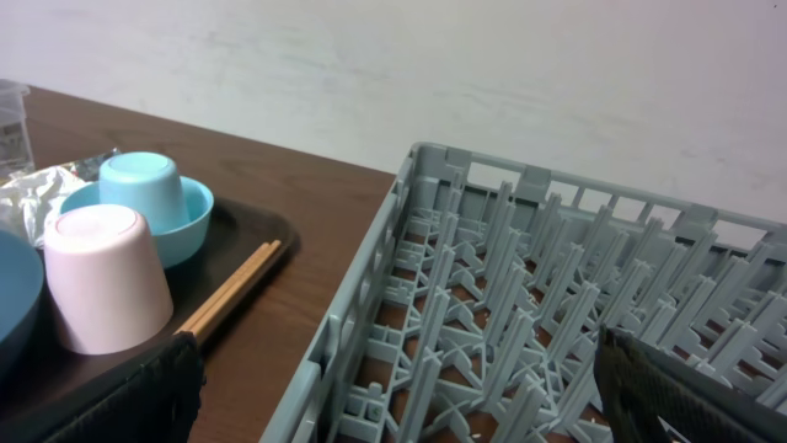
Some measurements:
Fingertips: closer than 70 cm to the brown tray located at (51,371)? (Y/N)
Y
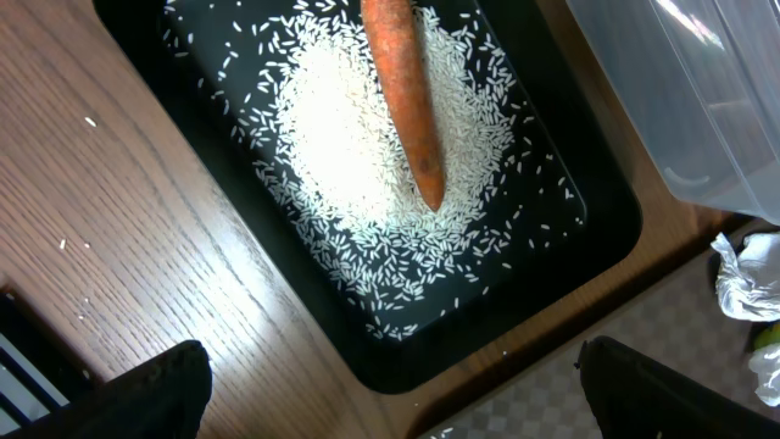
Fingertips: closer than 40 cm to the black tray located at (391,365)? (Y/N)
Y
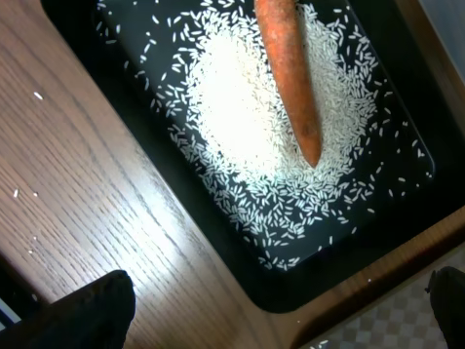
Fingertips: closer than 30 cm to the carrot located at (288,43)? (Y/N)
Y
